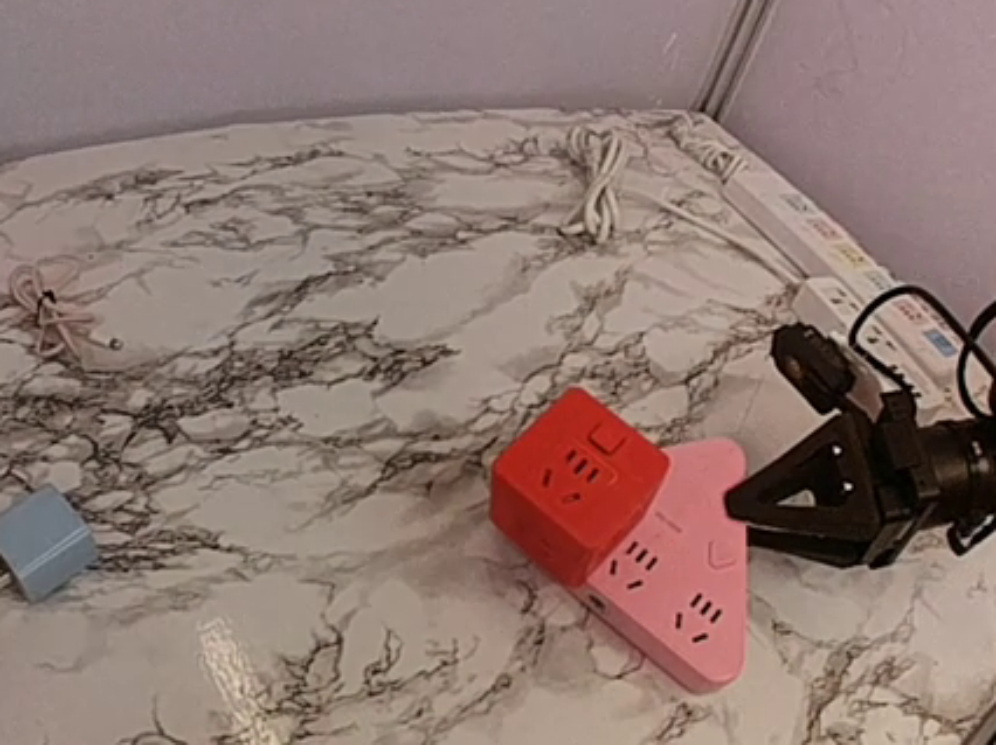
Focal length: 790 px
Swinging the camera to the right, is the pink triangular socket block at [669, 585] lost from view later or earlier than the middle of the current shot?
later

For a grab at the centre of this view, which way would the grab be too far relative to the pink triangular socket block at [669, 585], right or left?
left

